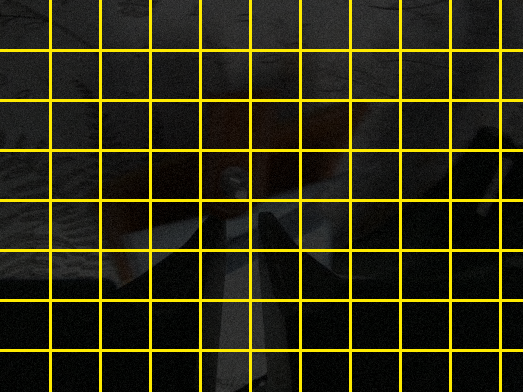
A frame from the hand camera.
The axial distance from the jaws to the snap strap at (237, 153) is 0.7cm.
